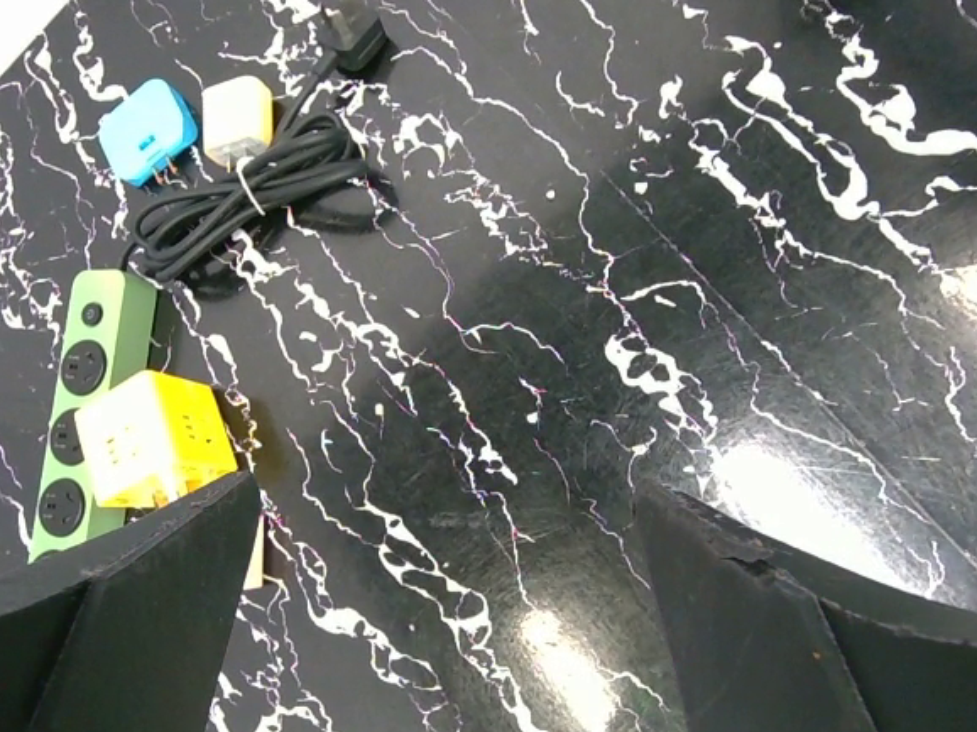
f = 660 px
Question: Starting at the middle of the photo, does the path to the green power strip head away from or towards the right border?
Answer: away from

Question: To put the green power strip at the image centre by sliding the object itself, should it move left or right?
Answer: right

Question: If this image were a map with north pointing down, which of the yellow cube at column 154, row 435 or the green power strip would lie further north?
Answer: the yellow cube

